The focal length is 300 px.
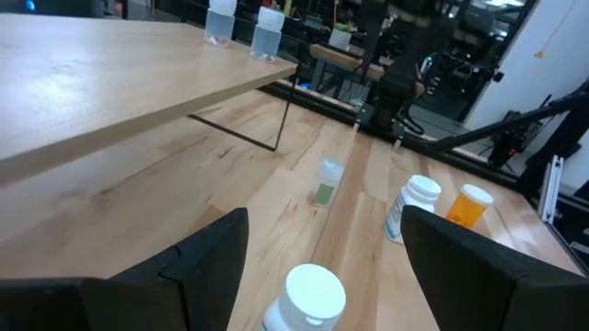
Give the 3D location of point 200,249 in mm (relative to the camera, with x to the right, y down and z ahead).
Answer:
(-23, 19, 72)

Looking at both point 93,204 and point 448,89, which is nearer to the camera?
point 93,204

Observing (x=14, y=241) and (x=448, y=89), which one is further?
(x=448, y=89)

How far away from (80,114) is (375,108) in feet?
2.165

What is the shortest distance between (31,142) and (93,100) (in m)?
0.054

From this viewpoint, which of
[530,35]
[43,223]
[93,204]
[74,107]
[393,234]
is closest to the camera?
[74,107]

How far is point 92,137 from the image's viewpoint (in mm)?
144

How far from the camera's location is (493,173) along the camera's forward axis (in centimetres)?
71.1

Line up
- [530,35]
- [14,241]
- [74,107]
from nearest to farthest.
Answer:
[74,107] < [14,241] < [530,35]

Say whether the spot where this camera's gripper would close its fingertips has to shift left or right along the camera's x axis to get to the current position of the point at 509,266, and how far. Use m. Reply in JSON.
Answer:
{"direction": "right", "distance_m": 0.034}

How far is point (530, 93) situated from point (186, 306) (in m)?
4.432

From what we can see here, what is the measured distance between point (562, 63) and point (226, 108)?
13.608ft

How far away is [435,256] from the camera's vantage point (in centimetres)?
8.3

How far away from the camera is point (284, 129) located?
0.610m

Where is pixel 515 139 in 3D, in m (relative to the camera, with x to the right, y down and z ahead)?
(0.534, -0.073, 0.721)

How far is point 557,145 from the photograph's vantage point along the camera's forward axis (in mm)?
635

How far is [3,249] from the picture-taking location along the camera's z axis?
233 millimetres

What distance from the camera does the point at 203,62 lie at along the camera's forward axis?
0.999 ft

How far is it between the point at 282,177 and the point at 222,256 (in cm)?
36.5

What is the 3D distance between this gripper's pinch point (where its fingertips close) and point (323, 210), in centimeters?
29.9

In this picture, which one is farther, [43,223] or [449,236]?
[43,223]

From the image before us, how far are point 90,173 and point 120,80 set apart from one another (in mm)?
185

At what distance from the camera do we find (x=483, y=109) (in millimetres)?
3664

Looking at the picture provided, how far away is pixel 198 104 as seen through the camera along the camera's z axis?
8.75 inches

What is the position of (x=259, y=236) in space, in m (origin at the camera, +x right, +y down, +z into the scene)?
(-0.042, 0.074, 0.327)

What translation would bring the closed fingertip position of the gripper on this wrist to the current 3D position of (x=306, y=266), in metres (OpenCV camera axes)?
(-0.004, 0.045, 0.086)

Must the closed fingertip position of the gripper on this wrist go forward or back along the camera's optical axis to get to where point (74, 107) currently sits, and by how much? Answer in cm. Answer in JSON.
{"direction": "forward", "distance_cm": 4.7}
